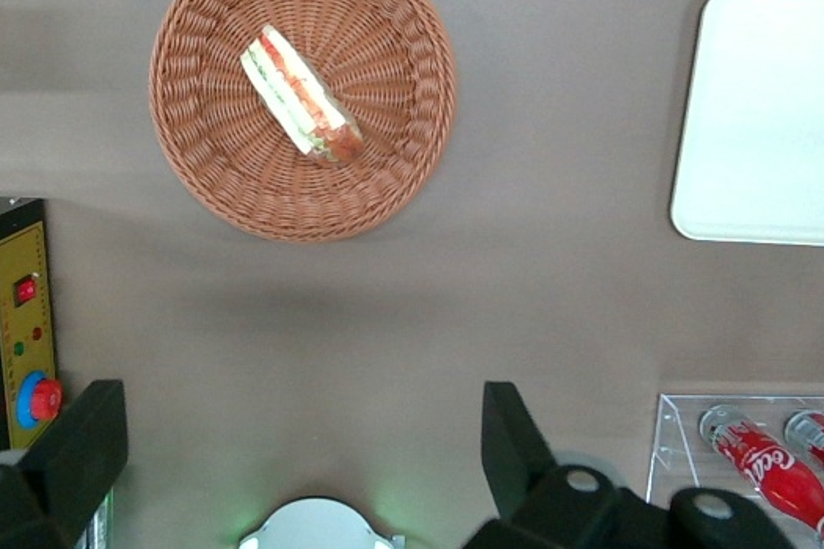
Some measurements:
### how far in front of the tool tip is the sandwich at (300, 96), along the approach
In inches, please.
15.3 inches.

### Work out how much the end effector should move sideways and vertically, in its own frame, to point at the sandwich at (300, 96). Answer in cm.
3.3 centimeters left / 7.7 centimeters up.

